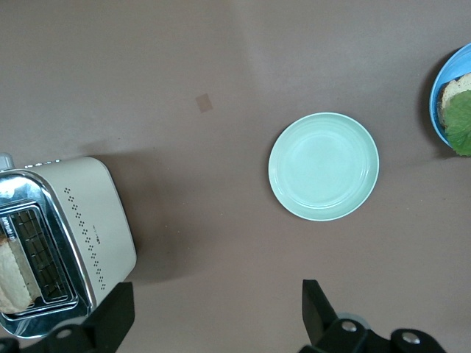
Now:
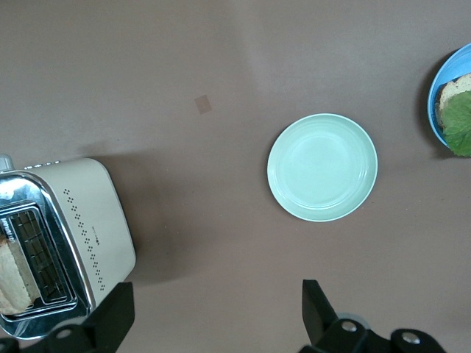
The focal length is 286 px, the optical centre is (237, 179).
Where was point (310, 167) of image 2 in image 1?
[311, 166]
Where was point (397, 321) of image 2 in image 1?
[397, 321]
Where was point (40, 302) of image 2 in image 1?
[41, 301]
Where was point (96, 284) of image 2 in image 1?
[96, 283]
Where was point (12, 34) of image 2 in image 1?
[13, 33]
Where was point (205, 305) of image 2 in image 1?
[206, 304]
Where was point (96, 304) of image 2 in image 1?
[97, 304]
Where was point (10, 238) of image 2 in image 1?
[11, 237]
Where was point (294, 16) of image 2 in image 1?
[296, 14]
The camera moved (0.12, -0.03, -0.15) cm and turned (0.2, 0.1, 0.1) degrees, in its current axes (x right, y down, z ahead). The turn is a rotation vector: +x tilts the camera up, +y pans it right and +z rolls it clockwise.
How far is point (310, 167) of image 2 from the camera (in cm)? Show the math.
Match in image 1: (311, 166)
Lens distortion: small
Without the rotation = (311, 166) rotated by (-0.2, -0.1, -0.1) degrees = (310, 167)
Disparity in x = 310 - 310 = 0 px, too small to triangulate
Depth ≈ 53.1 cm
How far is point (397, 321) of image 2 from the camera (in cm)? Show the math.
Match in image 1: (397, 321)
Lens distortion: small
Without the rotation = (397, 321) rotated by (-0.2, -0.1, -0.1) degrees = (397, 322)
Disparity in y = 322 - 321 = 1 px, too small to triangulate
Depth ≈ 59.7 cm
